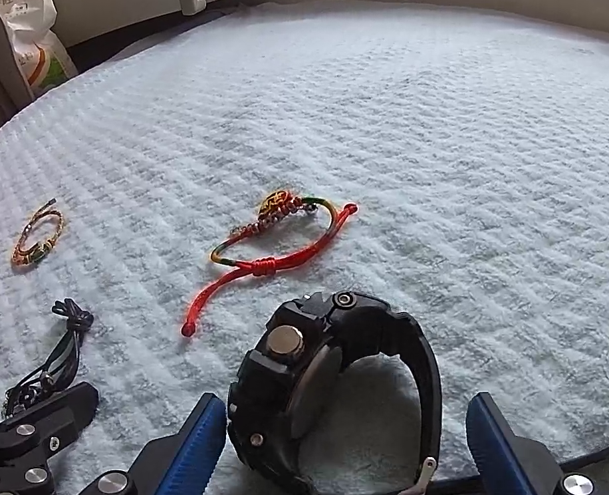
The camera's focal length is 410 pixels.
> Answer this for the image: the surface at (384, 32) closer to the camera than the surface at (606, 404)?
no
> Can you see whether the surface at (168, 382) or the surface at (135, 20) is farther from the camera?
Probably the surface at (135, 20).
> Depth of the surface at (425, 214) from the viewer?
The depth is 21.2cm.
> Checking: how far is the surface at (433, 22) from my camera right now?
67.4cm.
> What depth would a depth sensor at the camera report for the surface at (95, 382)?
Roughly 15.5cm.
